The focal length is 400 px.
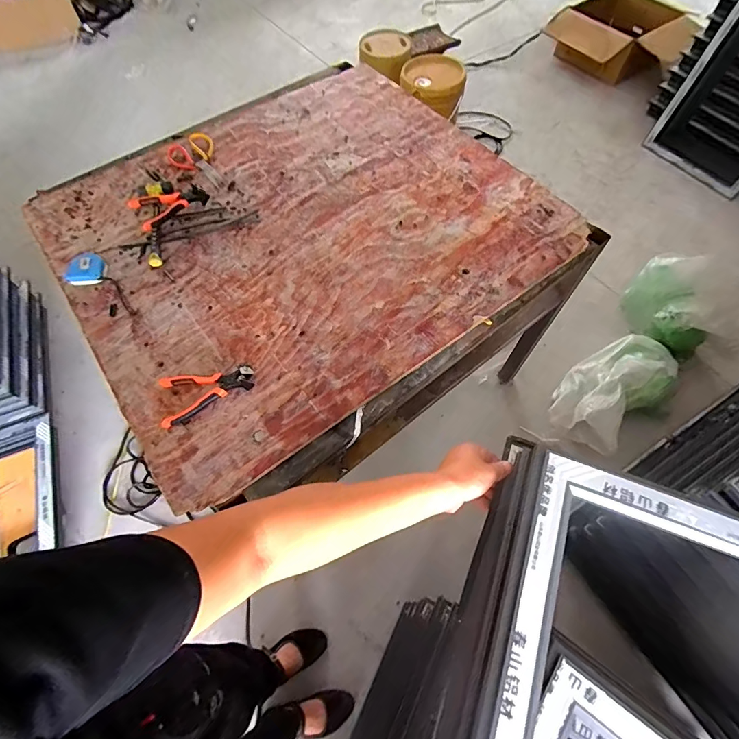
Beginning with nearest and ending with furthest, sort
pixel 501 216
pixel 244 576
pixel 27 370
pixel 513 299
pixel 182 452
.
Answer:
pixel 244 576 < pixel 182 452 < pixel 513 299 < pixel 501 216 < pixel 27 370

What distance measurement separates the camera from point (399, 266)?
34.56 inches

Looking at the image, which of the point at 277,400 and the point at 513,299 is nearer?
the point at 277,400

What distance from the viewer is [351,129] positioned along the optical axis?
1090 mm

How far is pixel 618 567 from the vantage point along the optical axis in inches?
46.66

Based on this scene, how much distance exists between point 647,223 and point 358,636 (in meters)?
2.086

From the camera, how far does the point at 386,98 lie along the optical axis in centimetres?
115.6

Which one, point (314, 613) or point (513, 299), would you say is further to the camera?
point (314, 613)

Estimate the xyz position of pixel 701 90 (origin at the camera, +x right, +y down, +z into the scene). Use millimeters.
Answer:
(1577, -1324, 1910)

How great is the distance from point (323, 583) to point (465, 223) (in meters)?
1.128

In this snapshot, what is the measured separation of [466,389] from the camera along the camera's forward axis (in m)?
1.590

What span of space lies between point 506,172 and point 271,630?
1.437 metres

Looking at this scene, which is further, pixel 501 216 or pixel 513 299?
pixel 501 216

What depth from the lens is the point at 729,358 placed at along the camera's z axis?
1.422 meters

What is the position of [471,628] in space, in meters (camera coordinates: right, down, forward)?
(0.118, 0.300, 0.464)

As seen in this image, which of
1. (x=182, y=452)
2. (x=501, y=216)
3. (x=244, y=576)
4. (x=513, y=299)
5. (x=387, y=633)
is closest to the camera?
(x=244, y=576)

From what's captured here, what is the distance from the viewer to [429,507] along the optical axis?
45.5 centimetres

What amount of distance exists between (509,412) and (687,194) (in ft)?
5.798

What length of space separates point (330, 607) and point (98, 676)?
1.188 m

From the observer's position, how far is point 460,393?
158.3 centimetres

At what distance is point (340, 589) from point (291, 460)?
2.516ft

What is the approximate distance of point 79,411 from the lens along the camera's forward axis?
4.834 feet

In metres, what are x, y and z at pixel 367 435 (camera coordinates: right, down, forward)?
(-0.005, 0.146, 0.888)
